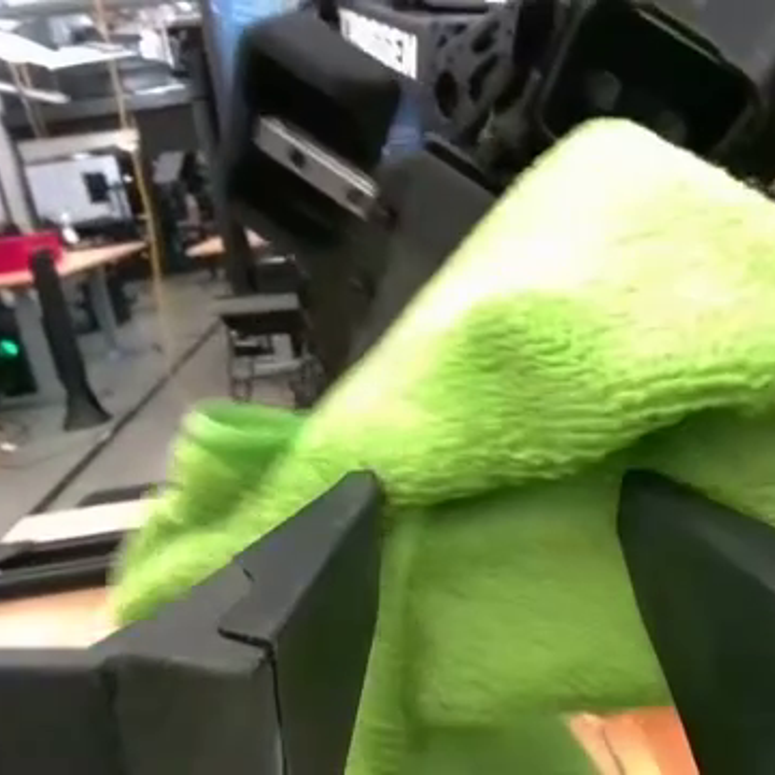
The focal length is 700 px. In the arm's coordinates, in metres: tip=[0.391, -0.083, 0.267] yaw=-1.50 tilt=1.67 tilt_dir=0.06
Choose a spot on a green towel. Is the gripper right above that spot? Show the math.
Green towel: at (644, 330)
Spot straight below the gripper: (507, 554)
Offset right in the picture ≈ 0.021 m
Offset up in the picture ≈ -0.013 m, ignoring height (the point only appears above the landing spot because of the viewpoint)
Picture right, in the arm's axes = (cos(yaw), sin(yaw)) = (cos(-1.50), sin(-1.50)) = (0.071, -0.997)
Picture up, in the arm's axes = (-sin(yaw), cos(yaw)) = (0.997, 0.071)
Move = offset right × picture right + offset up × picture up = 0.021 × (0.071, -0.997) + (-0.013) × (0.997, 0.071) = (-0.011, -0.022) m
Goal = tip + move = (0.391, -0.083) + (-0.011, -0.022) = (0.380, -0.105) m
Distance to move = √((-0.011)² + (-0.022)²) = 0.025 m
Lined up (within 0.02 m)? 0.025 ≥ 0.02, so no
